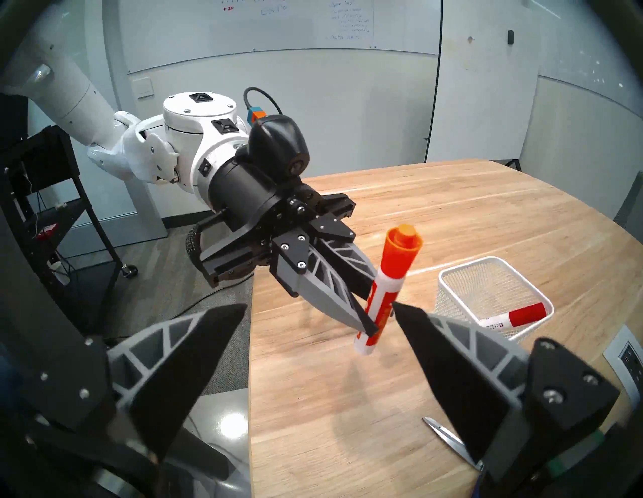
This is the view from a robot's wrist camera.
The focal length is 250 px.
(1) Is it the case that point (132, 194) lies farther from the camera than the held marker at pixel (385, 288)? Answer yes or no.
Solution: yes
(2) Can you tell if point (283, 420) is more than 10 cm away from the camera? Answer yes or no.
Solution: yes
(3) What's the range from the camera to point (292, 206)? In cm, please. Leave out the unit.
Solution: 17.3
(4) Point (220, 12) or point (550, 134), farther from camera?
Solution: point (550, 134)
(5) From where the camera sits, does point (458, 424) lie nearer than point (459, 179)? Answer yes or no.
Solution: yes
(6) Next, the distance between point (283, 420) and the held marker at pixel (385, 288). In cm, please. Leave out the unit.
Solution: 20.5
